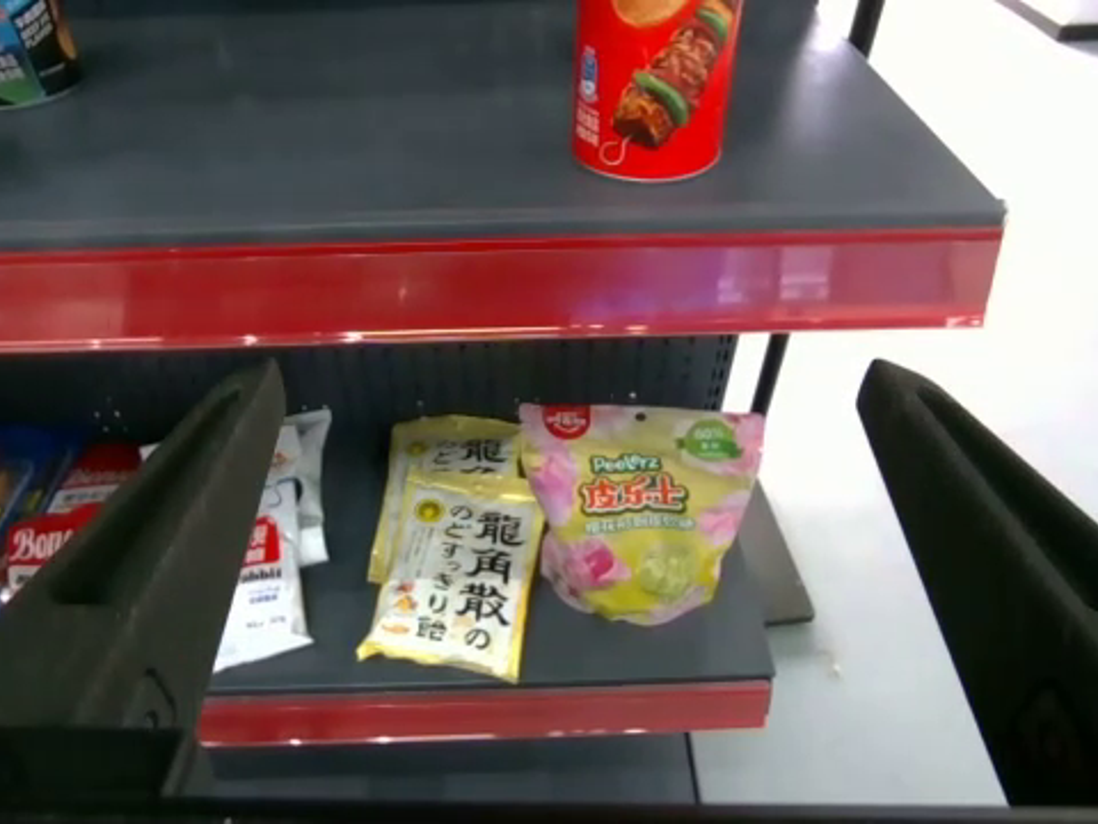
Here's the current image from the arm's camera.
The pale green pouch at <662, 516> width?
15.3 cm.

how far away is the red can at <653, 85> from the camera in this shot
28.2 cm.

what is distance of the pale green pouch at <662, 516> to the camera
57.5 cm.

